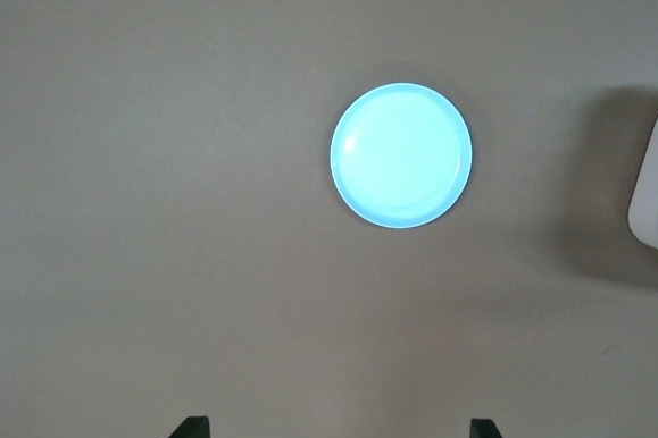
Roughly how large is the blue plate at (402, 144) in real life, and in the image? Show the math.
Physical size ≈ 18.4 cm
Edges: (401, 83), (401, 227)
Size in pixels = 227 - 83 = 144 px
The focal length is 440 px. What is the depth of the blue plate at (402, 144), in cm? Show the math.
Distance from the camera = focal length · physical size / size in pixels = 440 · 18.4 / 144 = 56.2 cm
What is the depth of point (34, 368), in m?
0.695
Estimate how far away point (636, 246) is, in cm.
60.9
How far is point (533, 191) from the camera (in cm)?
59.8
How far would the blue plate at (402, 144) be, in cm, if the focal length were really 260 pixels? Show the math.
Distance from the camera = focal length · physical size / size in pixels = 260 · 18.4 / 144 = 33.2 cm
